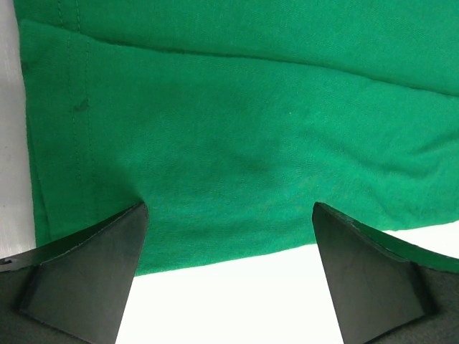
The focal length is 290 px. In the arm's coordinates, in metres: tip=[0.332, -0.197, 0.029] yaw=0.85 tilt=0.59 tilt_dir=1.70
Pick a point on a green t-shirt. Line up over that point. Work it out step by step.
Green t-shirt: pixel (233, 114)
Where the gripper would land: (211, 198)
Error right in the picture: about 0.014 m
Error up in the picture: about 0.046 m
Picture right, in the arm's axes = (cos(yaw), sin(yaw)) = (cos(0.85), sin(0.85)) = (0.660, 0.751)
Picture up, in the arm's axes = (-sin(yaw), cos(yaw)) = (-0.751, 0.660)
Move = error right * picture right + error up * picture up = 0.014 * (0.660, 0.751) + 0.046 * (-0.751, 0.660) = (-0.025, 0.041) m
New position = tip + move = (0.332, -0.197) + (-0.025, 0.041) = (0.307, -0.156) m
Length of the move = sqrt((-0.025)^2 + 0.041^2) = 0.048 m
Lined up before the move (within 0.02 m)? 0.048 >= 0.02, so no
